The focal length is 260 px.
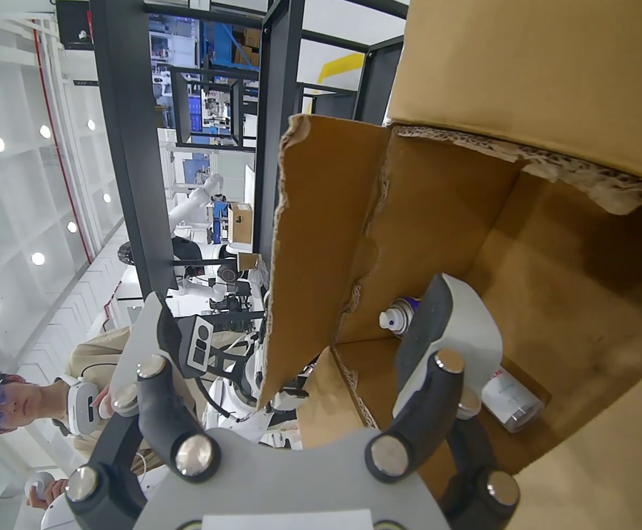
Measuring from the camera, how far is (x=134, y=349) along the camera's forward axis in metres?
0.085

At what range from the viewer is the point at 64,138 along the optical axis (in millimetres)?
3561

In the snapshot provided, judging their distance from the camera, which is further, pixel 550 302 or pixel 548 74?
pixel 550 302

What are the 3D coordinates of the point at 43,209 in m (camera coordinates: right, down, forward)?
(-4.292, -0.849, 3.641)

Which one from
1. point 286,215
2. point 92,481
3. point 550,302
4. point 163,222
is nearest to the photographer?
point 92,481

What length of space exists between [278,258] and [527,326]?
0.241m

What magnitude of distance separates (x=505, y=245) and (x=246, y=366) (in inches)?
12.49

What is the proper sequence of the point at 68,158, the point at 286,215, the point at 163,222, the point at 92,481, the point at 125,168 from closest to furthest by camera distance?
the point at 92,481 < the point at 286,215 < the point at 125,168 < the point at 163,222 < the point at 68,158

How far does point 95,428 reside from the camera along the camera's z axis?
694mm

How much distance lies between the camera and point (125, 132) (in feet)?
1.611

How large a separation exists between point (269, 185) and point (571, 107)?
662 millimetres

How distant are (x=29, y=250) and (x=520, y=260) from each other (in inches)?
216.74

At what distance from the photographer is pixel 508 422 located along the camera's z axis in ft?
0.728

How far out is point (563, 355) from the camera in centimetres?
22.0

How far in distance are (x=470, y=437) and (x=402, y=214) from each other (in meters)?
0.172

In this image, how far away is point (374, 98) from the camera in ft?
2.738

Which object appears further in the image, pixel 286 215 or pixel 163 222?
pixel 163 222

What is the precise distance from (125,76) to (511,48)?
26.50 inches

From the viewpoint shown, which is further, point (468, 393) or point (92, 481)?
point (468, 393)

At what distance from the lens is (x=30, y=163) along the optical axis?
131.75 inches

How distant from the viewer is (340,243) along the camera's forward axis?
212 mm

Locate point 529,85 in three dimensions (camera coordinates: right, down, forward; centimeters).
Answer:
(8.0, -6.8, 9.7)

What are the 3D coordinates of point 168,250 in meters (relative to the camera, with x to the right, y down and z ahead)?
(-0.490, -0.039, 0.816)
